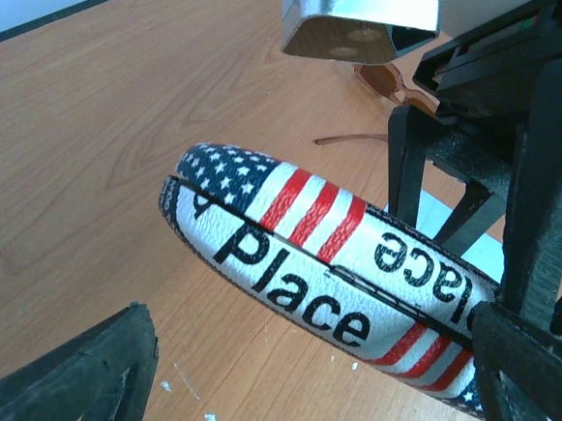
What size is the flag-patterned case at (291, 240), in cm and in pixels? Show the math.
Real size ≈ 8.2 cm
Edges: (176, 176), (469, 340)
Size in pixels = √((469 - 176)² + (340 - 176)²) = 336 px
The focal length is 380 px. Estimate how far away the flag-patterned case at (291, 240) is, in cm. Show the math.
Distance from the camera = focal length · real size / size in pixels = 380 · 8.2 / 336 = 9.3 cm
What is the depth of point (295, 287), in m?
0.085
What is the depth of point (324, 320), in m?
0.088
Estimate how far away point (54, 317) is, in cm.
25.2
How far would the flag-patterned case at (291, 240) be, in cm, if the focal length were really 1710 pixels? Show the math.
Distance from the camera = focal length · real size / size in pixels = 1710 · 8.2 / 336 = 41.7 cm
